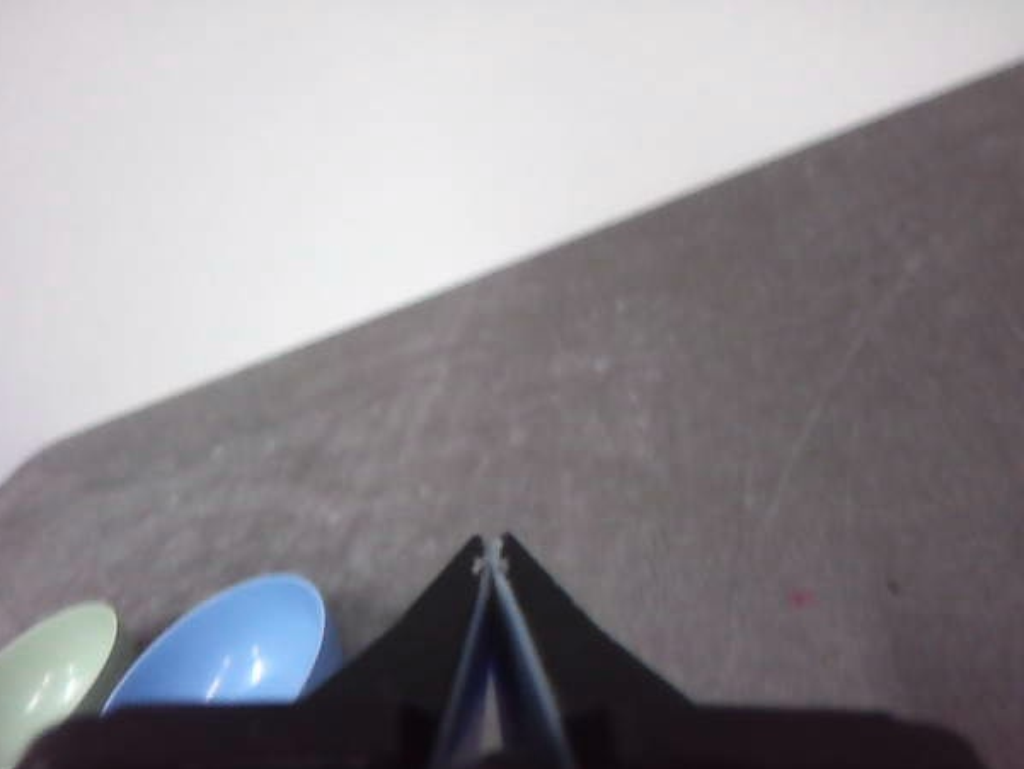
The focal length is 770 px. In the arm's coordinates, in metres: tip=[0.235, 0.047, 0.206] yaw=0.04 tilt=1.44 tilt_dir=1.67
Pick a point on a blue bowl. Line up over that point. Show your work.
Blue bowl: at (225, 648)
Spot straight below the gripper: below the picture
Gap right in the picture ≈ -0.239 m
Gap up in the picture ≈ 0.213 m
Picture right, in the arm's axes = (cos(yaw), sin(yaw)) = (cos(0.04), sin(0.04)) = (0.999, 0.040)
Picture up, in the arm's axes = (-sin(yaw), cos(yaw)) = (-0.040, 0.999)
Move = gap right · picture right + gap up · picture up = -0.239 · (0.999, 0.040) + 0.213 · (-0.040, 0.999) = (-0.247, 0.203) m
New position = tip + move = (0.235, 0.047) + (-0.247, 0.203) = (-0.012, 0.250) m
Distance to move = √((-0.247)² + 0.203²) = 0.320 m
Lined up before the move (within 0.02 m)? 0.320 ≥ 0.02, so no
